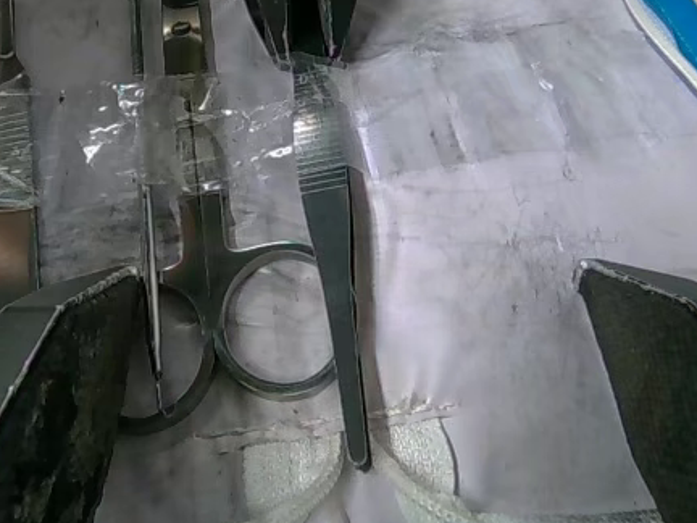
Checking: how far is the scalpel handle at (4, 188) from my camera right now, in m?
Depth: 0.108 m.

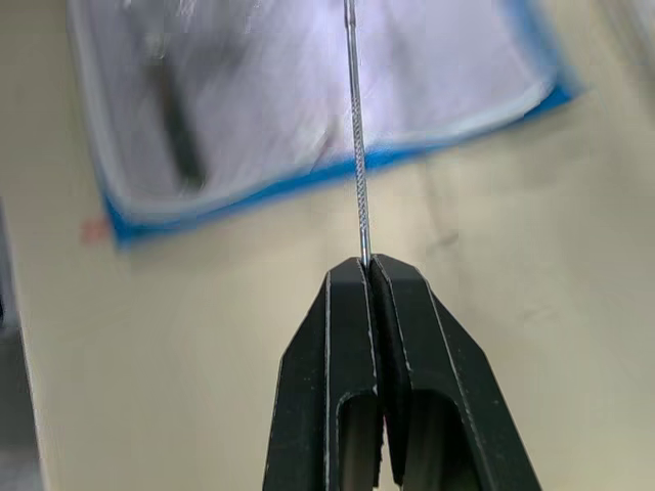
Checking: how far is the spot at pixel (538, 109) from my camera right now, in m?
Depth: 0.153 m.

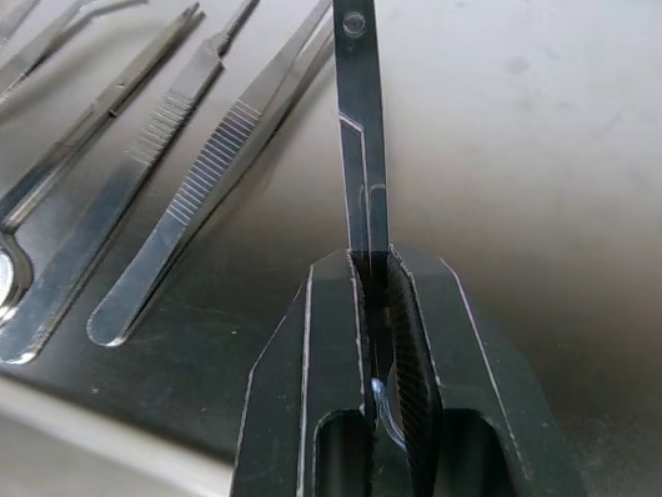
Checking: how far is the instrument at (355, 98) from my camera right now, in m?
Depth: 0.105 m.

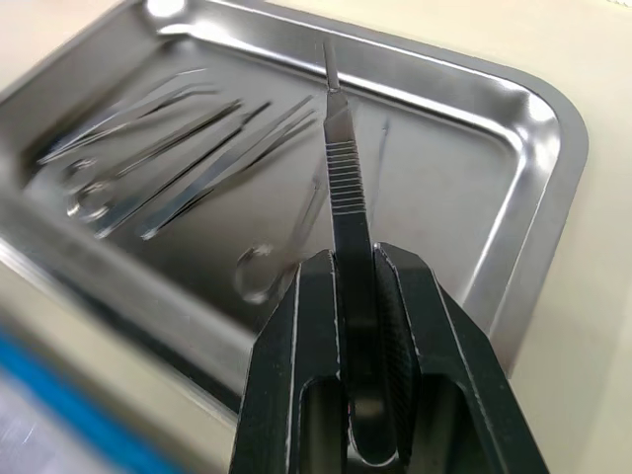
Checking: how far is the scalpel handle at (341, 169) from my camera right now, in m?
Depth: 0.105 m.

